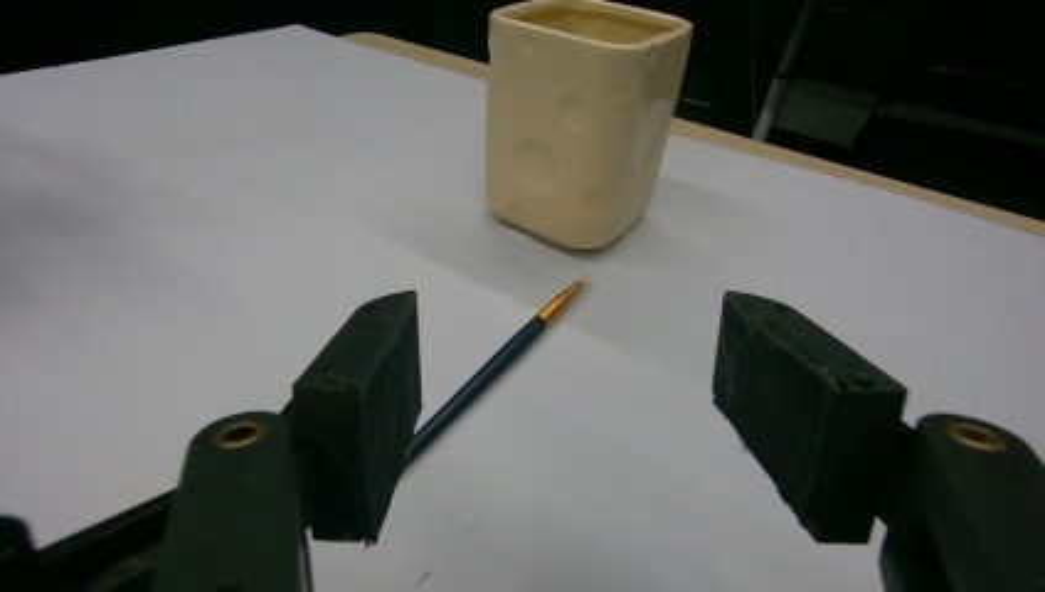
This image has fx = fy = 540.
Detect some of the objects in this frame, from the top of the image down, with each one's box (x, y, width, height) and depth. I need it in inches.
beige cup: [486, 0, 207, 249], 9.3 in
dark blue pen: [407, 279, 180, 187], 9.6 in

